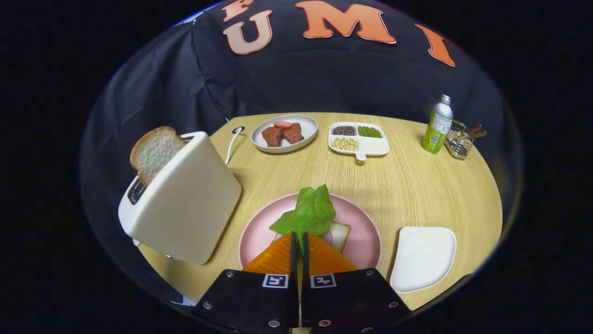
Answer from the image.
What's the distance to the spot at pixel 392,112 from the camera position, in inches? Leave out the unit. 20.6
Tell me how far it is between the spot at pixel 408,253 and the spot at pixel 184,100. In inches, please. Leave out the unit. 43.4
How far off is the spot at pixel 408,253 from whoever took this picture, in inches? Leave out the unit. 6.2
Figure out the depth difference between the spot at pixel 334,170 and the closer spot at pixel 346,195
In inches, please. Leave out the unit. 2.1
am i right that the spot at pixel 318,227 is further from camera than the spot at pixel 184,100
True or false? False
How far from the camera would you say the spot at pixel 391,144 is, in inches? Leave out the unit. 14.7
